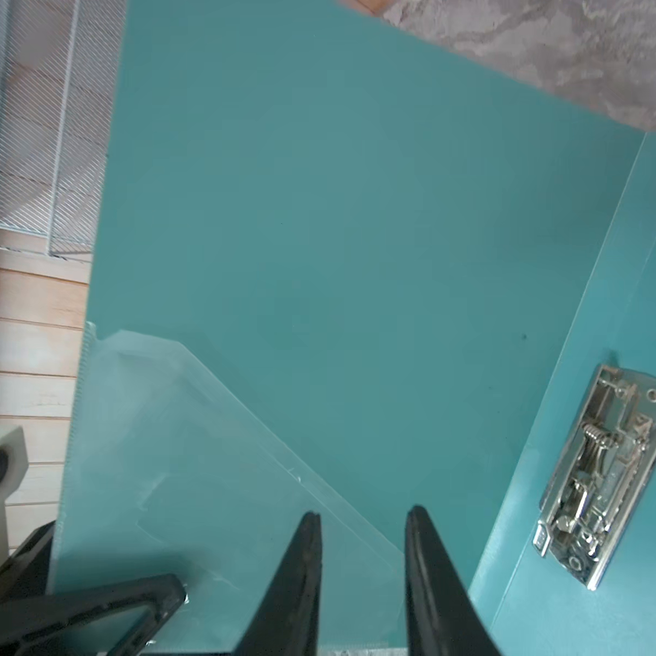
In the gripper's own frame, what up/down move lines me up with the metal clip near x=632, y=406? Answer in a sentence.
You'd move 0.021 m down.
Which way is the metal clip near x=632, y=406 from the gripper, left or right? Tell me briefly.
Right for the metal clip.
